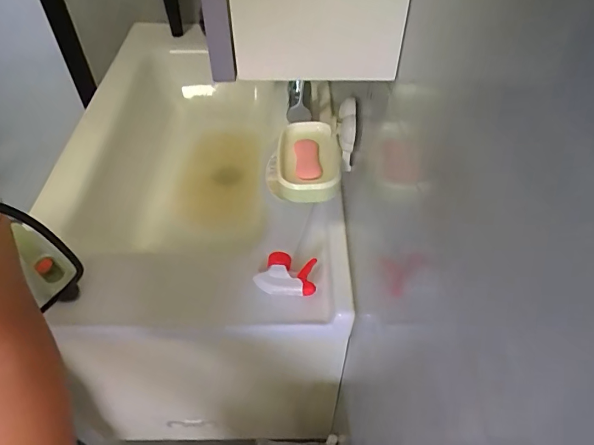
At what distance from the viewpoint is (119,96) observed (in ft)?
4.064

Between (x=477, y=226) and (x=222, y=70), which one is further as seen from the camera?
(x=477, y=226)

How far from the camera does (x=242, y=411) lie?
0.824 meters

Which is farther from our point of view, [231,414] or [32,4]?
[32,4]

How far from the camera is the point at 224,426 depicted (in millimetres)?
877

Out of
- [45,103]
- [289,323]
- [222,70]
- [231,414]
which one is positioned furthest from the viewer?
[45,103]

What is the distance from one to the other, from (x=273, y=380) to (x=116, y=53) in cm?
100.4

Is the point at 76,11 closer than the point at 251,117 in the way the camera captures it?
No

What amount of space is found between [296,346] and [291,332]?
0.161 feet

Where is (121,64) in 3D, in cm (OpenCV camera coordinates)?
(-49.6, -44.5, 121.8)

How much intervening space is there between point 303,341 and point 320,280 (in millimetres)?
87

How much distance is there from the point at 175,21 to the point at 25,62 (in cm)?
49.8

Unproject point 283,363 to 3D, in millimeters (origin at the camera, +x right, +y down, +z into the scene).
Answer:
(-22, 221, 677)

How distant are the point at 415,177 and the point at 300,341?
273mm

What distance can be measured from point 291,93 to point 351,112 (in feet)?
0.963

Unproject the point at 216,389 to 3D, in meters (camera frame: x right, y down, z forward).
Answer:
(-0.144, 0.301, 0.776)

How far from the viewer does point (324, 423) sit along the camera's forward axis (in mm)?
791

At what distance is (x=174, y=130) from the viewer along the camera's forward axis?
118.9 centimetres

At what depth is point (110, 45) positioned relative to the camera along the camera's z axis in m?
1.218

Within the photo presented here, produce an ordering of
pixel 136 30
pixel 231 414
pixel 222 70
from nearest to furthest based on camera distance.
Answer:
1. pixel 222 70
2. pixel 231 414
3. pixel 136 30

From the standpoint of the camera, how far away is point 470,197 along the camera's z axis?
492 millimetres

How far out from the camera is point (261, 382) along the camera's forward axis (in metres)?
0.749

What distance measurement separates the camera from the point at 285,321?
57.2cm
